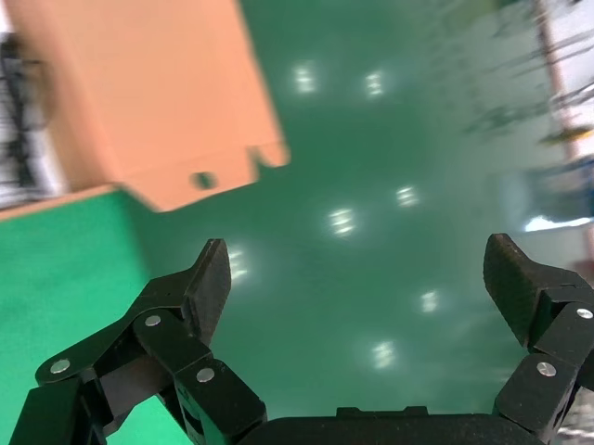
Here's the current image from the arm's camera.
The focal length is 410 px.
Estimate how far from the lens pixel [336, 140] is. -> 30.8 in
Give me the range from the camera to pixel [25, 387]. -> 14.4 in
From where the camera stands, is the lid seen at [149, 102] or pixel [585, 98] closer? -> the lid seen at [149, 102]
Distance from camera: which is greater, pixel [32, 121] or pixel [591, 50]? -> pixel [591, 50]
Quick one: depth of pixel [6, 185]? -> 14.9 in
Does pixel [152, 30] fall at a range of less than 12 in from the camera? Write 1 for yes and 0 for no. -> 0
I'm wondering how far pixel [591, 50] is from the lid seen at [149, 102]. -> 203.9 in
